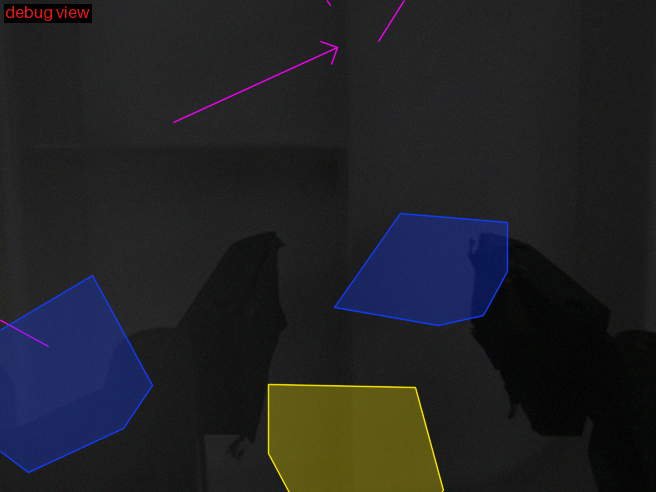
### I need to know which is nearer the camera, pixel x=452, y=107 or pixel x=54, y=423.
pixel x=54, y=423

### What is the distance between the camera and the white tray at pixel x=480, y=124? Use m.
0.138 m

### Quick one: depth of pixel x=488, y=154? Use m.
0.139 m

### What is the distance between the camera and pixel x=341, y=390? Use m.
0.142 m

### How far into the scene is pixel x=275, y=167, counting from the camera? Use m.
0.136 m

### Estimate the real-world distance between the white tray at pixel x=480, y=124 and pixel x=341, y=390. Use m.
0.095 m

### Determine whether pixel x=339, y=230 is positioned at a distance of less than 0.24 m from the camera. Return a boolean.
true

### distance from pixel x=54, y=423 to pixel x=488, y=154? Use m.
0.129 m

